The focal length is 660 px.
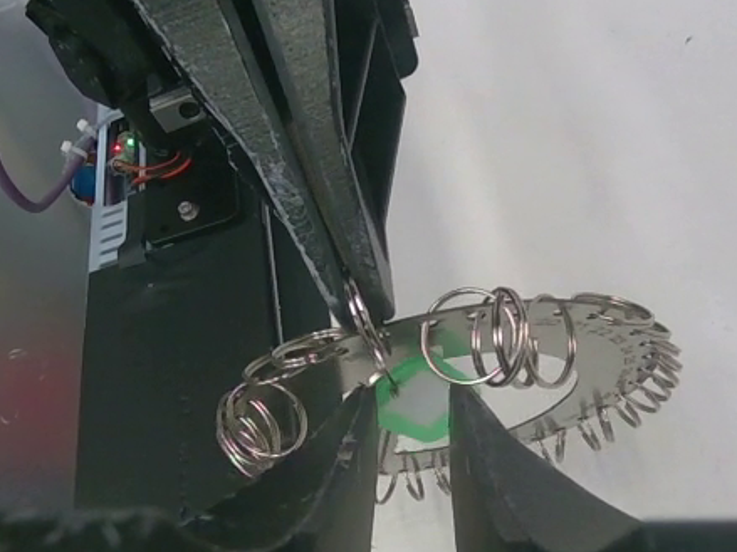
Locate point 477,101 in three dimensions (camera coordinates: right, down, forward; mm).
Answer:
(76, -120, 458)

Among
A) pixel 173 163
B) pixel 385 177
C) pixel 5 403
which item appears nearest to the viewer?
pixel 385 177

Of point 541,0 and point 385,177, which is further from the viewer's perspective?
point 541,0

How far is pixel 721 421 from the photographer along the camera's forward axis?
30.4cm

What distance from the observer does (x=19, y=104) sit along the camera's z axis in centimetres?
60.8

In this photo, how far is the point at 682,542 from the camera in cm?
3.2

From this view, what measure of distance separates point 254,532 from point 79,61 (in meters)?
0.394

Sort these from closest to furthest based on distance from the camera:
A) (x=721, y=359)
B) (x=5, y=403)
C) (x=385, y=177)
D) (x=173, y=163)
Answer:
(x=385, y=177) < (x=721, y=359) < (x=5, y=403) < (x=173, y=163)

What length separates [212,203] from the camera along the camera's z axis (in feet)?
1.517

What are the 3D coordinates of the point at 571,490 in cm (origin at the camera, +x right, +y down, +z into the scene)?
(2.7, 2.9, 8.5)

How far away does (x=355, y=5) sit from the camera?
0.169 m

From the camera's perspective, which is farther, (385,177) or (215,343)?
(215,343)

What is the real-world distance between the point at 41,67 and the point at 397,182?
389 mm

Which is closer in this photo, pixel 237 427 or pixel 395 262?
pixel 237 427

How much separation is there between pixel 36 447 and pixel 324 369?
1.050 ft

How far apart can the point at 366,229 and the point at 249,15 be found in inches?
1.96

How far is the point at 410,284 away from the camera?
39.6cm

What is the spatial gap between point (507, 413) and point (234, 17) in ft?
0.830

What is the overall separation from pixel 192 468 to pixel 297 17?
0.298m

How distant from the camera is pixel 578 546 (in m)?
0.063

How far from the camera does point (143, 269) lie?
0.459 meters

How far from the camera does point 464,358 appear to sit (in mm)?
158

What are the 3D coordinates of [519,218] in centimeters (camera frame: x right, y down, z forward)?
(9.2, -3.5, 39.8)
